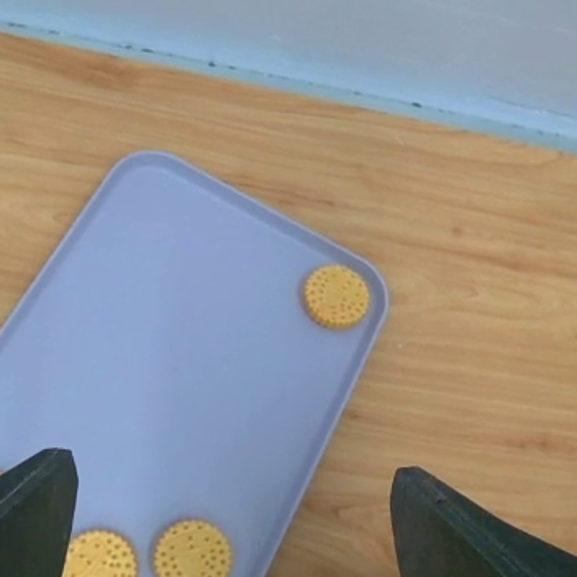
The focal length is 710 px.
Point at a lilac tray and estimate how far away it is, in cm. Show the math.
Position in the image: (161, 366)
Edge pixels: (83, 530), (261, 204)
Size in pixels = √((261 - 83)² + (530 - 204)²) = 371 px
Real size ≈ 26.2 cm
Distance from the camera = focal length · real size / size in pixels = 710 · 26.2 / 371 = 50.1 cm
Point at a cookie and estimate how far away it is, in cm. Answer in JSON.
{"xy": [189, 549], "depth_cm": 43.4}
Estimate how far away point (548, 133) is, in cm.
60.7
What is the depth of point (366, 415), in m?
0.493
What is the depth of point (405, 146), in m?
0.568
